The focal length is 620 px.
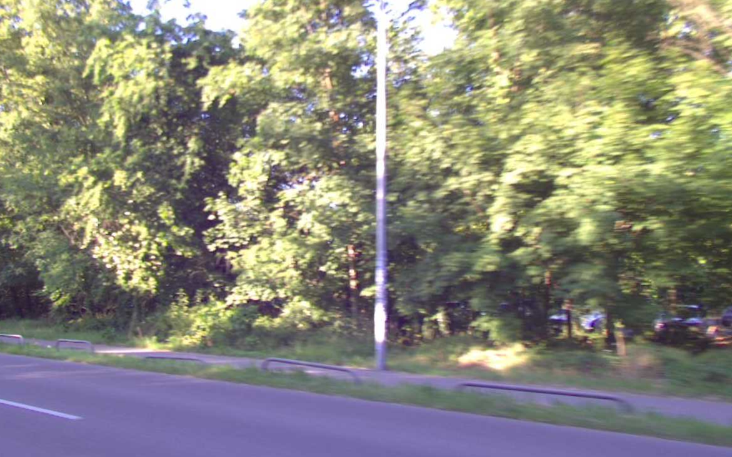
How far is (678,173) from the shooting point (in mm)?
11506

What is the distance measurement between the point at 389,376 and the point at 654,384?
4.23 meters

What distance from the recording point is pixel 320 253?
16.9 meters

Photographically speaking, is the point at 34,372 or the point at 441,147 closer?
the point at 34,372

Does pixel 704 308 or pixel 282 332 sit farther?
pixel 282 332

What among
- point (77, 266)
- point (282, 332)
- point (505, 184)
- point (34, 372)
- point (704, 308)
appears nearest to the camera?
point (34, 372)

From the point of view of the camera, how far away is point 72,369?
1110cm

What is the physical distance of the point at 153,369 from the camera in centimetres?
1073

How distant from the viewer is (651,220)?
1247 centimetres

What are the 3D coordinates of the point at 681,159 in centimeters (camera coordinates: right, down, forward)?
(531, -110, 1167)

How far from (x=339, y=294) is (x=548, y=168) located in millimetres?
7935

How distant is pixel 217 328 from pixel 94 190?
5803 mm

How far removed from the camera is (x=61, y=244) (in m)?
19.9

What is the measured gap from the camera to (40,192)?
19.9 meters

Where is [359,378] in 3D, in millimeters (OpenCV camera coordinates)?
(-121, 2541, 10757)

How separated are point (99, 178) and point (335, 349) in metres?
9.42

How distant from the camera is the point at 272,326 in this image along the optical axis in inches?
716

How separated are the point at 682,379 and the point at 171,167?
597 inches

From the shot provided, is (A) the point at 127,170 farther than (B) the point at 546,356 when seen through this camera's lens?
Yes

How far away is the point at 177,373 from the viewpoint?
10389 millimetres

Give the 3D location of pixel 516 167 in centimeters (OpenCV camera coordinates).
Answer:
(285, -112, 1283)

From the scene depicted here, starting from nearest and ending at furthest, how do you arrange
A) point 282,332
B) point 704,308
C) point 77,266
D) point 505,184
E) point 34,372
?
1. point 34,372
2. point 505,184
3. point 704,308
4. point 282,332
5. point 77,266

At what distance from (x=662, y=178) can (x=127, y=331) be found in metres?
15.2
